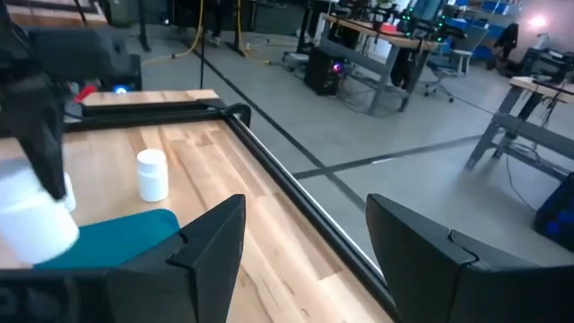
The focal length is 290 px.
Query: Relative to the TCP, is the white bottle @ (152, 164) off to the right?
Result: No
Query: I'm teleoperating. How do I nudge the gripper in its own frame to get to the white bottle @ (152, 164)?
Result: Left: 192 mm; down: 90 mm; forward: 273 mm
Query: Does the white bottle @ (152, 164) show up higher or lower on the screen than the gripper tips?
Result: Higher
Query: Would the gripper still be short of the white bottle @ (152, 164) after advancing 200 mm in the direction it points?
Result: Yes
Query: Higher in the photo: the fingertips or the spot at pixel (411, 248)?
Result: The fingertips
